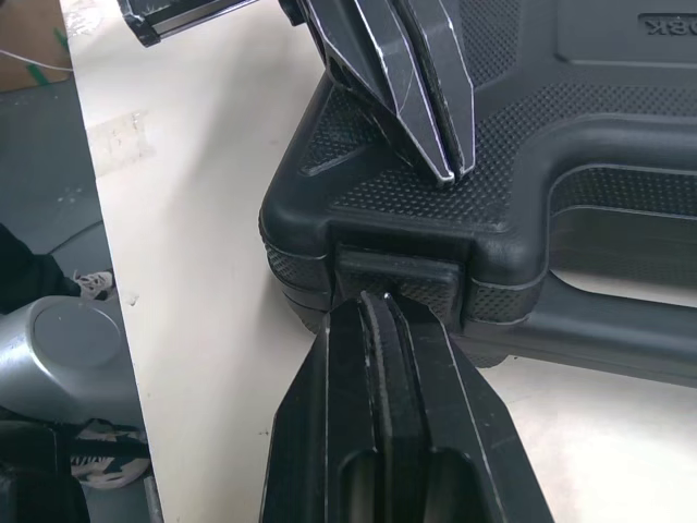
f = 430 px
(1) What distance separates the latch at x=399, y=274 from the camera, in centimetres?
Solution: 9.6 cm
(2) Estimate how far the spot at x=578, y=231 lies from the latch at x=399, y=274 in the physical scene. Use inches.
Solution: 2.5 in
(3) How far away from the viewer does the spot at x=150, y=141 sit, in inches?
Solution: 9.0 in
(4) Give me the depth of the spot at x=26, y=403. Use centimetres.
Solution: 28.4 cm
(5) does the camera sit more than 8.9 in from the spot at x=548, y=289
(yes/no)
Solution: no
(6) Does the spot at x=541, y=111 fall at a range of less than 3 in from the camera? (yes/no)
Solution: no
